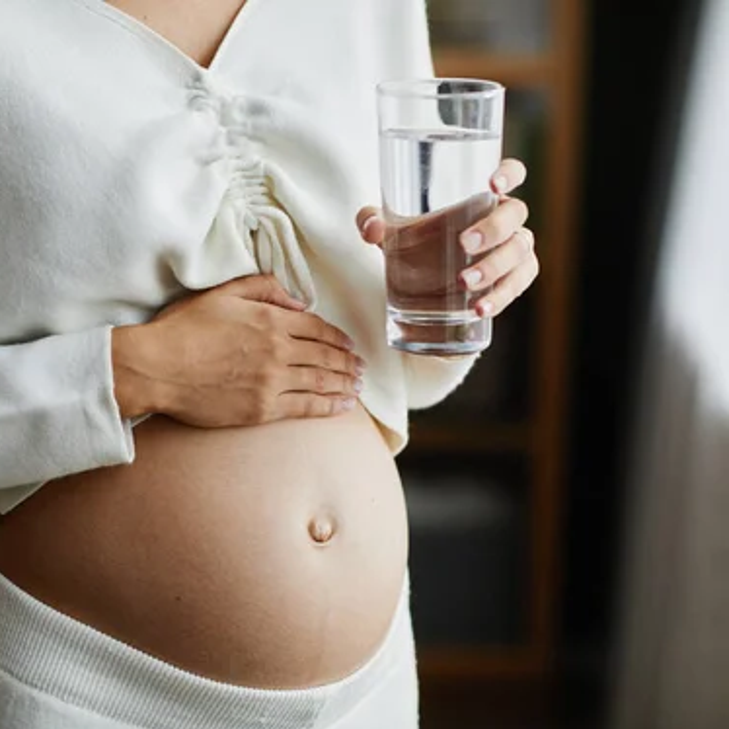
Looking through the camera, the clear drinking glass at (x=437, y=207) is about 1.4 m away.
